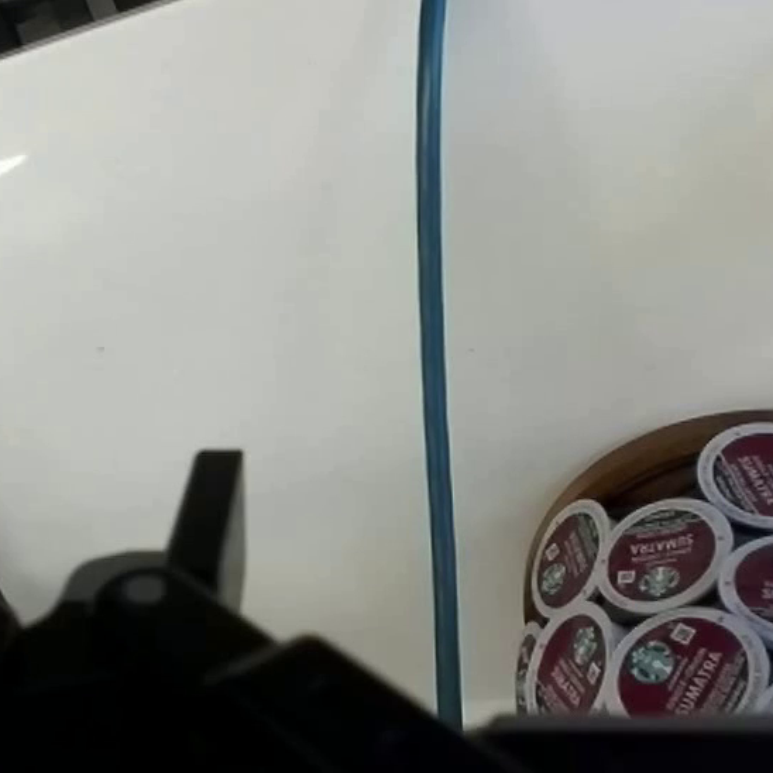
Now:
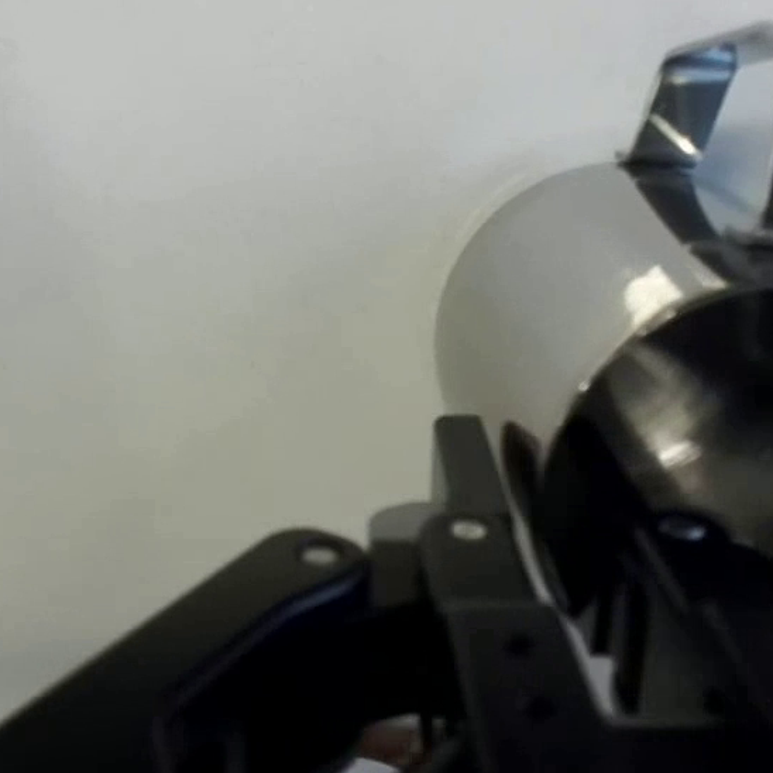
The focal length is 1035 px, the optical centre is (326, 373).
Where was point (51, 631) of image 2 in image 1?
[563, 374]
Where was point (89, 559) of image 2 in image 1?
[586, 329]
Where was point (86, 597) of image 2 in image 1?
[584, 352]
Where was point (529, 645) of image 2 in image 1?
on the gripper
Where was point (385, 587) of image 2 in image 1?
on the gripper
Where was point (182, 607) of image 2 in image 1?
on the gripper
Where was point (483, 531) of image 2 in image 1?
on the gripper
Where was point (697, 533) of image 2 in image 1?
on the gripper
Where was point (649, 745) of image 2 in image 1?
on the gripper
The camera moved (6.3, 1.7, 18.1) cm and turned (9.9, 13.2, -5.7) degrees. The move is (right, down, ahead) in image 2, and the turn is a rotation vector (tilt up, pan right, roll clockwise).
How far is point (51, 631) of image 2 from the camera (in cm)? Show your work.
Same point in image 1: (563, 374)
Lens distortion: small
Without the rotation = (563, 374) rotated by (-9.9, -13.2, 5.7) degrees = (312, 565)
Shift in x = 312 - 51 = 261 px
Pixels from centre = 312 - 326 = -14 px
Depth = (focal length * move right - pixels from centre * move ahead) / shift = (1035 * 6.3 - (-14) * 18.1) / 261 = (6520.5 - (-253.4)) / 261 = 6773.9 / 261 = 26.0 cm
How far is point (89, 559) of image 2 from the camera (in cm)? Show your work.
Same point in image 1: (586, 329)
Lens distortion: small
Without the rotation = (586, 329) rotated by (-9.9, -13.2, 5.7) degrees = (337, 522)
Shift in x = 337 - 89 = 248 px
Pixels from centre = 337 - 326 = 11 px
Depth = (focal length * move right - pixels from centre * move ahead) / shift = (1035 * 6.3 - 11 * 18.1) / 248 = (6520.5 - 199.1) / 248 = 6321.4 / 248 = 25.5 cm
